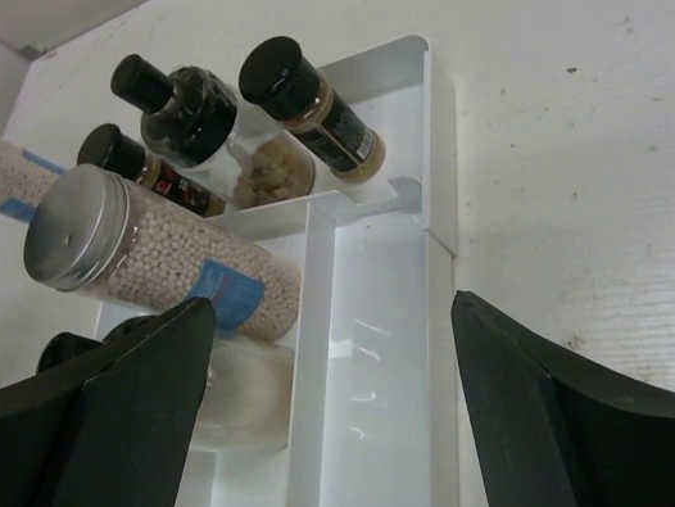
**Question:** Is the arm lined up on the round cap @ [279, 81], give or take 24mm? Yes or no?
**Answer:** No.

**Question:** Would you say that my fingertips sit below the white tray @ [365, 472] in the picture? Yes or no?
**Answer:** No.

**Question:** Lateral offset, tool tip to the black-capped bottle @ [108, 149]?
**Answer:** 148mm to the left.

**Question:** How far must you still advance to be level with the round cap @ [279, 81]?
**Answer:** 149mm.

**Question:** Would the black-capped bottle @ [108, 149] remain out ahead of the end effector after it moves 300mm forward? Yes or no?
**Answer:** No.

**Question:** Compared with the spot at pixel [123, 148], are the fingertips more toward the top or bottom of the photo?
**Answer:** Bottom.

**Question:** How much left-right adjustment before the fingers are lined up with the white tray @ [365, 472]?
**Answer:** 14mm to the right.

